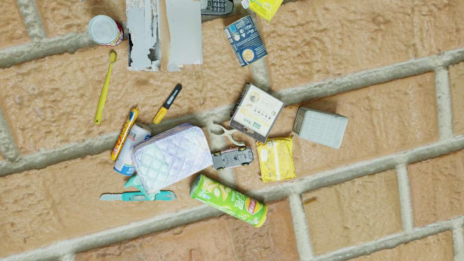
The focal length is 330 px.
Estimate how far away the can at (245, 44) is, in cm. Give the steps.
Edges: (236, 21), (255, 61)
Physical size across the view ≈ 11.3 cm
Apparent size = √((255 - 236)² + (61 - 21)²) = 44 px
Distance from the camera = focal length · physical size / apparent size = 330 · 11.3 / 44 = 84.8 cm
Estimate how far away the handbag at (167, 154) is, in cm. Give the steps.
Edges: (136, 172), (206, 139)
Physical size across the view ≈ 20.0 cm
Apparent size = √((206 - 136)² + (172 - 139)²) = 77 px
Distance from the camera = focal length · physical size / apparent size = 330 · 20.0 / 77 = 85.7 cm
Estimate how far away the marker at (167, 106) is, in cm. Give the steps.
Edges: (180, 84), (154, 123)
Physical size across the view ≈ 12.5 cm
Apparent size = √((180 - 154)² + (123 - 84)²) = 47 px
Distance from the camera = focal length · physical size / apparent size = 330 · 12.5 / 47 = 87.8 cm
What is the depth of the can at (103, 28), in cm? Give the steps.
Edges: (87, 30), (123, 30)
Physical size across the view ≈ 8.4 cm
Apparent size = 123 - 87 = 36 px
Distance from the camera = focal length · physical size / apparent size = 330 · 8.4 / 36 = 77.0 cm
